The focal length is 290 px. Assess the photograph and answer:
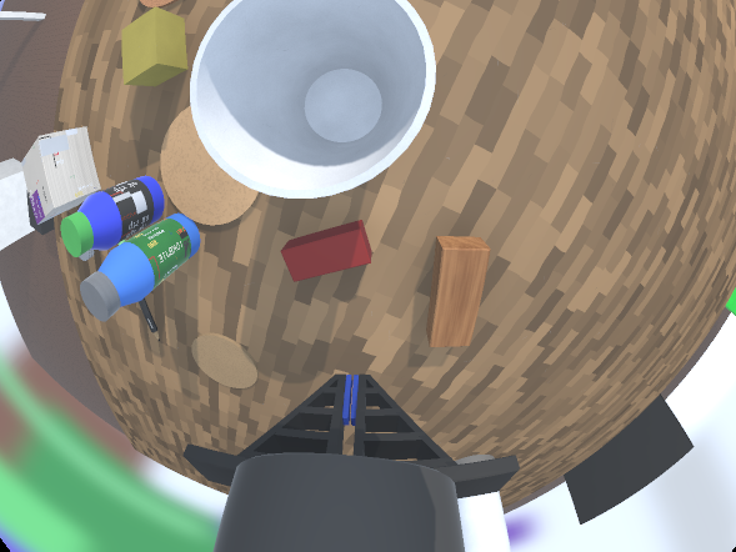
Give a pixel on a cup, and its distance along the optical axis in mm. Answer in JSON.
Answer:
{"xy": [313, 83], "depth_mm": 157}

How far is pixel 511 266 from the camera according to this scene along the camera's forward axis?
0.221 meters

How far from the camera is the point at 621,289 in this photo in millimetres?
227

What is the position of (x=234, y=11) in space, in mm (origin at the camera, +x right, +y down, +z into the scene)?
(-46, -89, 59)

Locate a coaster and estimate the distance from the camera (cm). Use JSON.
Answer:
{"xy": [200, 177], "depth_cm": 19.0}

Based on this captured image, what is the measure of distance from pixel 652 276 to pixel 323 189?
0.376 m

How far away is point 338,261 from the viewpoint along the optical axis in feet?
0.652

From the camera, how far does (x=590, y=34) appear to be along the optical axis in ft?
0.385

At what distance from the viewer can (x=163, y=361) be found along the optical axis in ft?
1.002

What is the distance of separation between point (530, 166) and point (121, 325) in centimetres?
49.2

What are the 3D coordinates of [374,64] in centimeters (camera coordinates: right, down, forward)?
(0.3, -11.6, 12.6)

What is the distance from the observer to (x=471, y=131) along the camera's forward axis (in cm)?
17.2

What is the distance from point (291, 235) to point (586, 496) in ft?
6.223

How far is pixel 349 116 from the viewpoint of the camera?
0.554 feet

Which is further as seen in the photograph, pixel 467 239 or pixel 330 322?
pixel 330 322

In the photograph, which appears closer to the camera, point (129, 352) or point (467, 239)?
point (467, 239)

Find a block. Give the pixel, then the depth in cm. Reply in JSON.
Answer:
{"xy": [456, 290], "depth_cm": 20.4}

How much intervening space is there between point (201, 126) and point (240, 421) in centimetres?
40.6

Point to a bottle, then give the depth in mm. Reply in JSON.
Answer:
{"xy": [140, 265], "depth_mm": 147}

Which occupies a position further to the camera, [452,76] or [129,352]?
[129,352]

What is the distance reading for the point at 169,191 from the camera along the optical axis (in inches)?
7.65
